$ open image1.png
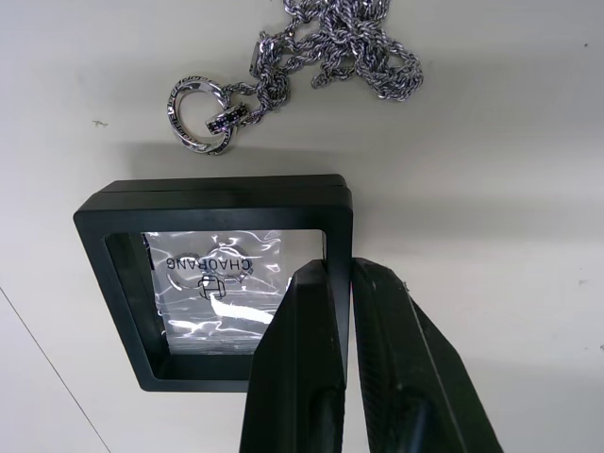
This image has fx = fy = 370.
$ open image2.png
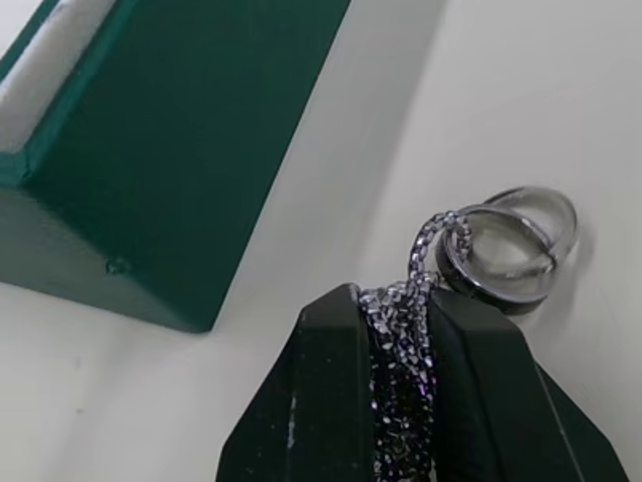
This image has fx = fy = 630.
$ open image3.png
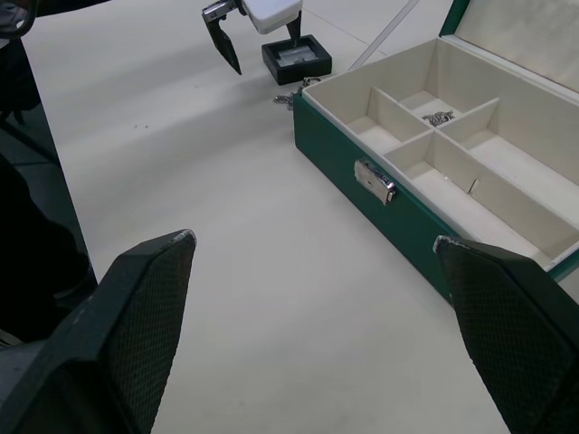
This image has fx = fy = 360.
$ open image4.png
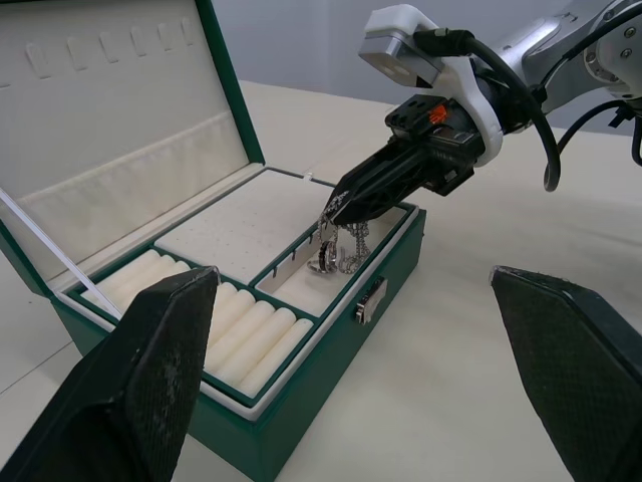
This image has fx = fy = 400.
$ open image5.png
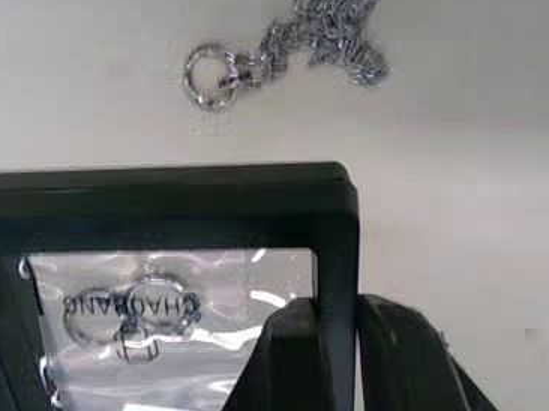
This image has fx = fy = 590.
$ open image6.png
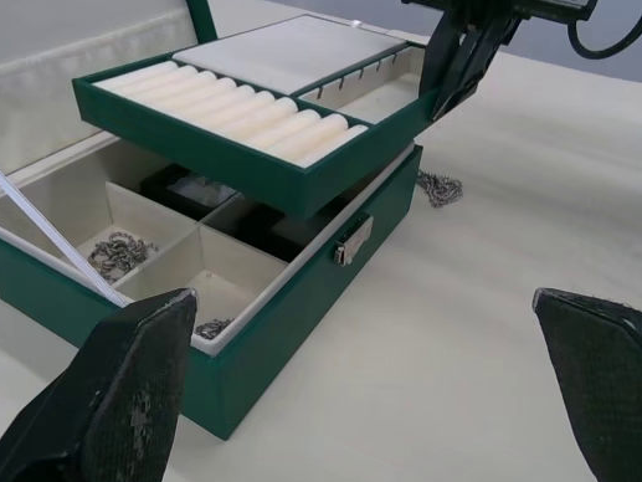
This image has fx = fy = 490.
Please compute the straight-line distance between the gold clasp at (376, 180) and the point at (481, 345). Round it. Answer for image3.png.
About 0.16 m.

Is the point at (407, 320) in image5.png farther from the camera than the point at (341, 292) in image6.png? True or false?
False.

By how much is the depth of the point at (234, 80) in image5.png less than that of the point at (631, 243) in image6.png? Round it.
0.15 m.

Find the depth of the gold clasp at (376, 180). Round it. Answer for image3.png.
About 0.23 m.

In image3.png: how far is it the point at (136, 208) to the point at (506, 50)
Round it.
About 0.35 m.

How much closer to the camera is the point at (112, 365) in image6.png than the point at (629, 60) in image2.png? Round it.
0.07 m.

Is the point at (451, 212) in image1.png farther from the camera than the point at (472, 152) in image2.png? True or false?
False.

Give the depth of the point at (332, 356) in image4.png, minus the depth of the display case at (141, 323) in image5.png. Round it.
0.11 m.

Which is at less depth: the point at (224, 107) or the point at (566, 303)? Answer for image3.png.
The point at (566, 303).

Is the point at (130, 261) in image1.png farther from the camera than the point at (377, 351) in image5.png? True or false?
True.

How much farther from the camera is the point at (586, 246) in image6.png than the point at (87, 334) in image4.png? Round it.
0.12 m.

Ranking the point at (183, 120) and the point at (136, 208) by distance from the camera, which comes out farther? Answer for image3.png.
The point at (183, 120).

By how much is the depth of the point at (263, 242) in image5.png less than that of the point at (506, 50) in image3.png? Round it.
0.21 m.

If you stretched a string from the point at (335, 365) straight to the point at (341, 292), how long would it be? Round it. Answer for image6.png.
About 0.05 m.

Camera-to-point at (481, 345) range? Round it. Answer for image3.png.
About 0.08 m.

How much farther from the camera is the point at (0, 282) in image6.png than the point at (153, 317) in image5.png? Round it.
0.14 m.

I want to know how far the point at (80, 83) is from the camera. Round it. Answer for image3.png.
About 0.42 m.

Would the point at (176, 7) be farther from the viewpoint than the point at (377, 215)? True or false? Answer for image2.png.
False.

